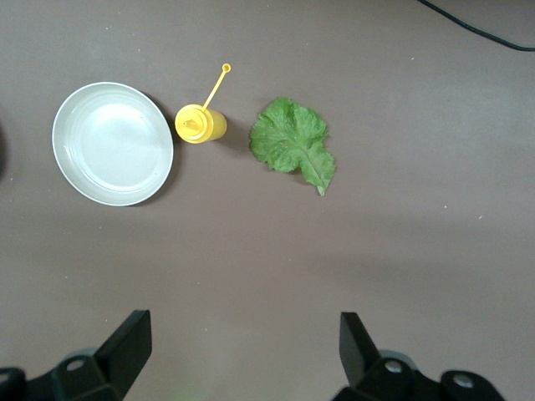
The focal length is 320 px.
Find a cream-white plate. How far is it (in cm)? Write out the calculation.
Location: (112, 141)
Endpoints: (67, 98), (158, 189)
Apparent size = √((158 - 67)² + (189 - 98)²) = 129 px
True size ≈ 19.8 cm
Distance from the camera = focal length × true size / apparent size = 320 × 19.8 / 129 = 49.1 cm
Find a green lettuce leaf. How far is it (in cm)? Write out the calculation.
Location: (288, 133)
Endpoints: (258, 121), (334, 161)
Apparent size = √((334 - 258)² + (161 - 121)²) = 86 px
True size ≈ 14.1 cm
Distance from the camera = focal length × true size / apparent size = 320 × 14.1 / 86 = 52.5 cm
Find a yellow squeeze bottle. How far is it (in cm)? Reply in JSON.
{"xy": [199, 124], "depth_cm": 38.5}
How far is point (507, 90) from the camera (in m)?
0.51
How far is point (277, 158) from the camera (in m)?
0.53
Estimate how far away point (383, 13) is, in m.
0.49
